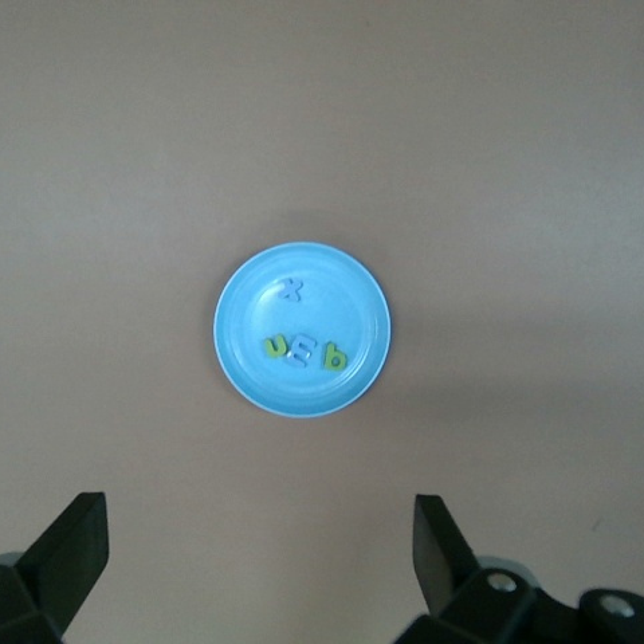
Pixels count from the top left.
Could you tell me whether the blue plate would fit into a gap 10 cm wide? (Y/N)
N.
